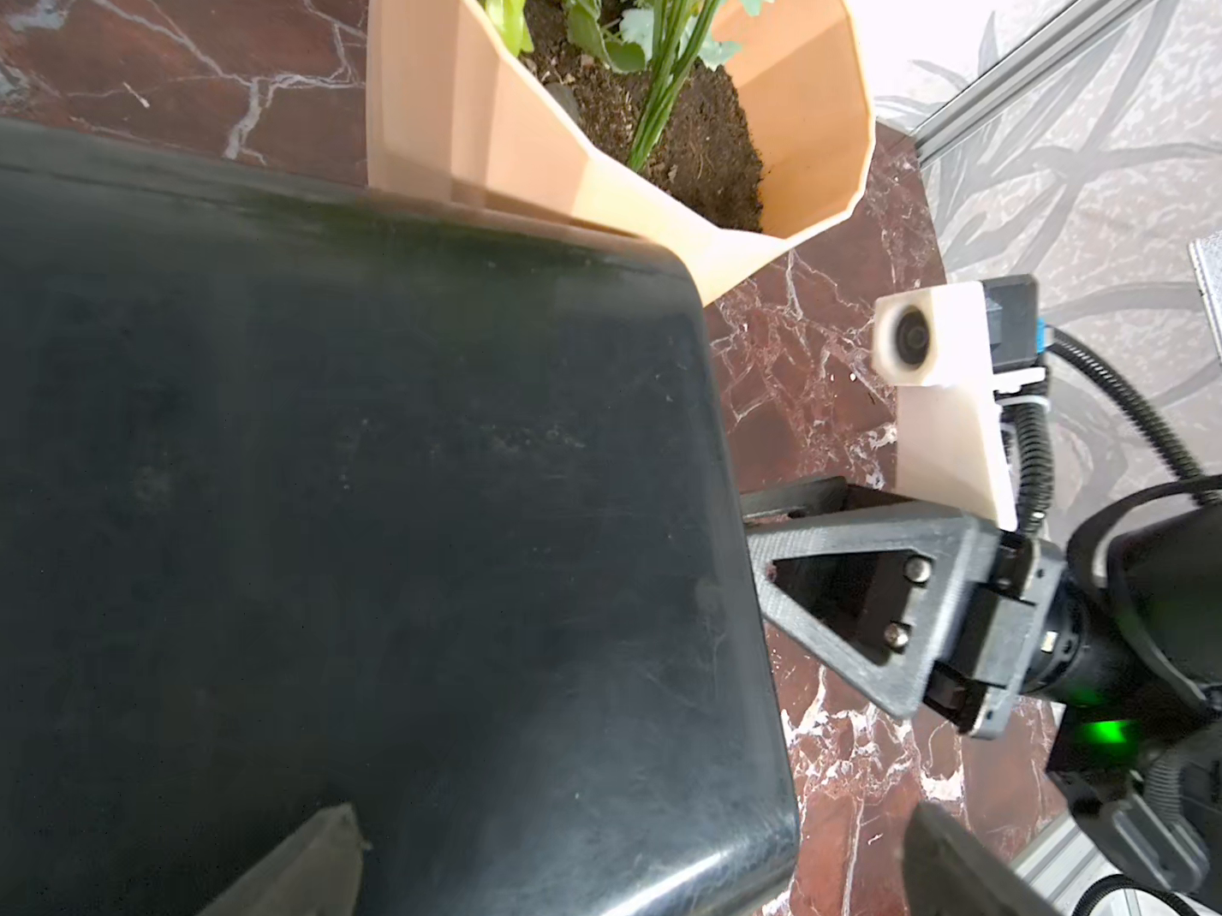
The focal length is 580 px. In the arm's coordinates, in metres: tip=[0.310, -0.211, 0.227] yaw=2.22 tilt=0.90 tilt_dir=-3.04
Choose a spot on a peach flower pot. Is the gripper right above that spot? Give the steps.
Peach flower pot: at (472, 137)
Going straight down, the gripper lands at: (549, 805)
Offset right in the picture ≈ -0.017 m
Offset up in the picture ≈ 0.178 m
Picture right, in the arm's axes = (cos(yaw), sin(yaw)) = (cos(2.22), sin(2.22)) = (-0.605, 0.797)
Picture up, in the arm's axes = (-sin(yaw), cos(yaw)) = (-0.797, -0.605)
Move = offset right × picture right + offset up × picture up = -0.017 × (-0.605, 0.797) + 0.178 × (-0.797, -0.605) = (-0.132, -0.121) m
New position = tip + move = (0.310, -0.211) + (-0.132, -0.121) = (0.178, -0.332) m
Distance to move = √((-0.132)² + (-0.121)²) = 0.179 m
Lined up (within 0.02 m)? 0.179 ≥ 0.02, so no
